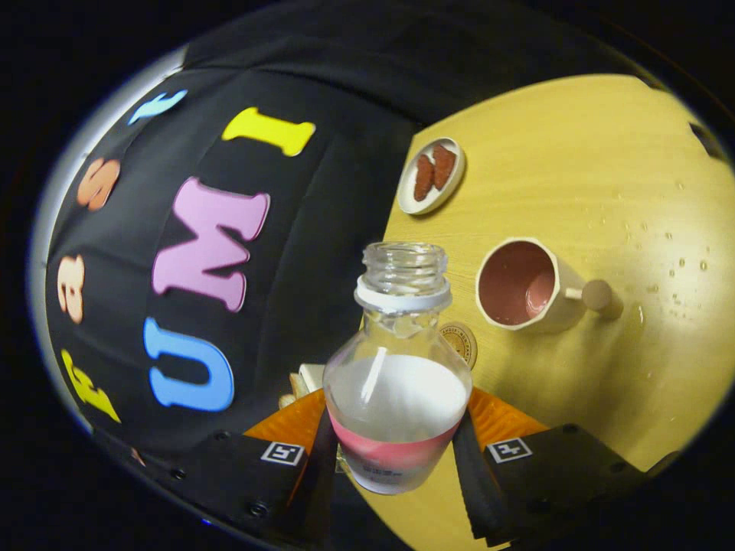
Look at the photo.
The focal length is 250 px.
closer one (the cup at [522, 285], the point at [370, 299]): the point at [370, 299]
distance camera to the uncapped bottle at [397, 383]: 7.6 centimetres
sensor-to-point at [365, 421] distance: 7.4 centimetres
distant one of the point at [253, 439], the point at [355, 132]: the point at [355, 132]
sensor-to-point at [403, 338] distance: 7.9 centimetres
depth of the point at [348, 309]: 74.1 centimetres
